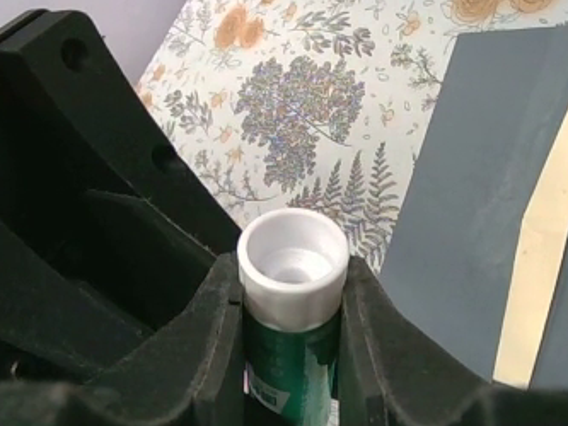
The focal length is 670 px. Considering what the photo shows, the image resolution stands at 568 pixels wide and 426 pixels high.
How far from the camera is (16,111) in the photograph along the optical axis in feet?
0.521

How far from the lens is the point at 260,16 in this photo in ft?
1.944

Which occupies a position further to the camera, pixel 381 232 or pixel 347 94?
pixel 347 94

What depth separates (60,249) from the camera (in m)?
0.173

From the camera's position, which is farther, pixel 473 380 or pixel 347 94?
pixel 347 94

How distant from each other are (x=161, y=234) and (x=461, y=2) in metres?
0.324

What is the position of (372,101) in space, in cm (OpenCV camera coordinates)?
(6.0, -7.6, 44.9)

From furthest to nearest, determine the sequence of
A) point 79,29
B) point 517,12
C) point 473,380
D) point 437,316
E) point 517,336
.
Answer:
point 517,12 > point 437,316 > point 517,336 > point 79,29 > point 473,380

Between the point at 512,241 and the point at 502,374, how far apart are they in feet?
0.217

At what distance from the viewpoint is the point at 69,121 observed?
152 mm

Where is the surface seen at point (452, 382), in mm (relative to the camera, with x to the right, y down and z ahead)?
(21, 21, 82)

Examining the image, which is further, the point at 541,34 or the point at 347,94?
the point at 347,94

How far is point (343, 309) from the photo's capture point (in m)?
0.123

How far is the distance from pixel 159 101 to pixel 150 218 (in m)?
0.546

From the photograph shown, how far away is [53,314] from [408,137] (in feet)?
1.020

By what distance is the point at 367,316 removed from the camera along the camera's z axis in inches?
4.26

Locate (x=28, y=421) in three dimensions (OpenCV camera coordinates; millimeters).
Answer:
(-13, 10, 34)

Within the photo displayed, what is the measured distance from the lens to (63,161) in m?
0.167

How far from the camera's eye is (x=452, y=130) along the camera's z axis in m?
0.389

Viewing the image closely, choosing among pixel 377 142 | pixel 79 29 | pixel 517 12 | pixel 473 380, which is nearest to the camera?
pixel 473 380

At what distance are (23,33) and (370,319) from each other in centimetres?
10.7

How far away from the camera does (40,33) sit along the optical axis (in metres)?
0.150

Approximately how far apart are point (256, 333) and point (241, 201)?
39.7 cm
